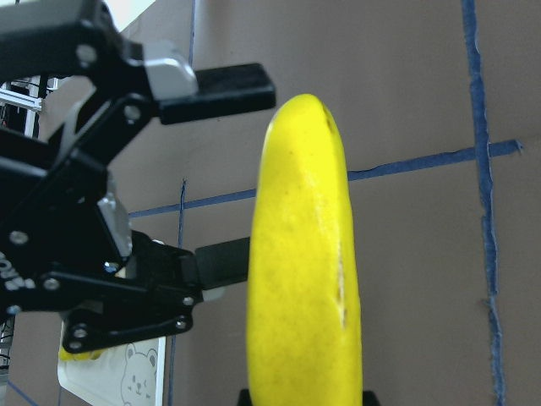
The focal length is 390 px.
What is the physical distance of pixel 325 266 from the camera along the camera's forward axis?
0.109 meters

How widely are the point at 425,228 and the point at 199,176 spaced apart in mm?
327

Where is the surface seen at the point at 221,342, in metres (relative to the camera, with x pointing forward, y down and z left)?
(0.465, 0.168, 0.059)

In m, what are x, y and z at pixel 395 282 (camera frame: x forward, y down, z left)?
(0.325, 0.067, -0.103)

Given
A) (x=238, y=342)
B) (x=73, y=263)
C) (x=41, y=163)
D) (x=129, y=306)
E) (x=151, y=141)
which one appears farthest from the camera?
(x=151, y=141)

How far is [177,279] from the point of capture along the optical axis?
19.0 centimetres

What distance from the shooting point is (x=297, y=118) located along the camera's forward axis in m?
0.129

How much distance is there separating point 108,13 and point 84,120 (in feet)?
0.116

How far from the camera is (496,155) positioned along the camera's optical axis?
285 mm

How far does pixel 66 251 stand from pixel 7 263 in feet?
0.067

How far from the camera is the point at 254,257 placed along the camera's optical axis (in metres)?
0.122

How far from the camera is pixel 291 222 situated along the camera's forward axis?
116 mm

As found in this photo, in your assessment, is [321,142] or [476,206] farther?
[476,206]

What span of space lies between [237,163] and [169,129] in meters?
0.190

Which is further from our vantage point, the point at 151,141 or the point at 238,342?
the point at 151,141

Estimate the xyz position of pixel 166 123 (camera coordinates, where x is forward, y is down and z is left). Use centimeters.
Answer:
(12.3, -2.5, 3.3)

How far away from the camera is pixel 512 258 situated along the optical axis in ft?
0.880

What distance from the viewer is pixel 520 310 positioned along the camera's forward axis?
261 millimetres

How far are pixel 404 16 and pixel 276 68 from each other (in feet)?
0.523

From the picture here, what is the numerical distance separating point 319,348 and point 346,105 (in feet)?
1.036

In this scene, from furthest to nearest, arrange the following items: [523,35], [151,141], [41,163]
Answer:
[151,141], [523,35], [41,163]

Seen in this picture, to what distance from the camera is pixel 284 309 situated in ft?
0.368

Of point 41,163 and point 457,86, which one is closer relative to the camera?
point 41,163
